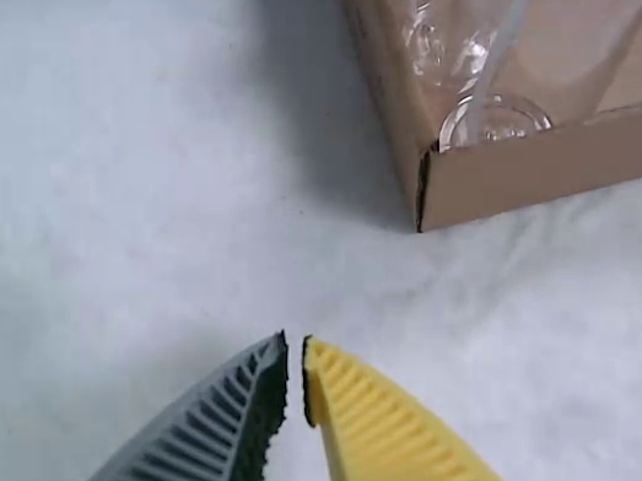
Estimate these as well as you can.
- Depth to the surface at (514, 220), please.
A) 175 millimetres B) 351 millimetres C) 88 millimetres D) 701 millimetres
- A
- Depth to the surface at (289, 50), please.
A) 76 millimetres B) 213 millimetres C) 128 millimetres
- B
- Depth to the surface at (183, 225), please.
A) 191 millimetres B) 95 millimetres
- A
